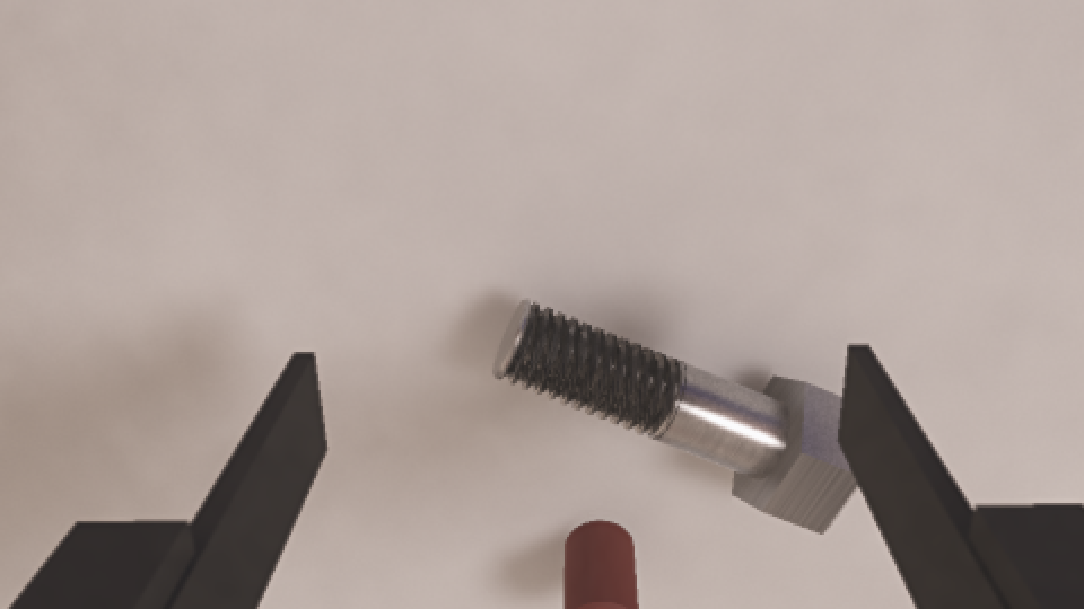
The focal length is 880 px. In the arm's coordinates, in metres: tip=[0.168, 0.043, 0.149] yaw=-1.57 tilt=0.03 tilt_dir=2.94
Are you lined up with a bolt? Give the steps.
Bolt: at (692, 411)
Going straight down, the gripper lands at: (583, 278)
Error right in the image: about 0.025 m
Error up in the image: about -0.022 m
Image right, in the arm's axes = (cos(yaw), sin(yaw)) = (cos(-1.57), sin(-1.57)) = (0.001, -1.000)
Image up, in the arm's axes = (-sin(yaw), cos(yaw)) = (1.000, 0.001)
Move = error right * image right + error up * image up = 0.025 * (0.001, -1.000) + (-0.022) * (1.000, 0.001) = (-0.022, -0.025) m
New position = tip + move = (0.168, 0.043) + (-0.022, -0.025) = (0.146, 0.018) m
Distance to move = sqrt((-0.022)^2 + (-0.025)^2) = 0.033 m
Lined up (within 0.02 m)? 0.033 >= 0.02, so no
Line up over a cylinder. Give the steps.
Cylinder: at (599, 592)
Going straight down, the gripper lands at: (583, 278)
Error right in the image: about 0.003 m
Error up in the image: about -0.073 m
Image right, in the arm's axes = (cos(yaw), sin(yaw)) = (cos(-1.57), sin(-1.57)) = (0.001, -1.000)
Image up, in the arm's axes = (-sin(yaw), cos(yaw)) = (1.000, 0.001)
Move = error right * image right + error up * image up = 0.003 * (0.001, -1.000) + (-0.073) * (1.000, 0.001) = (-0.073, -0.003) m
New position = tip + move = (0.168, 0.043) + (-0.073, -0.003) = (0.095, 0.040) m
Distance to move = sqrt((-0.073)^2 + (-0.003)^2) = 0.073 m
Lined up before moving (within 0.02 m)? 0.073 >= 0.02, so no
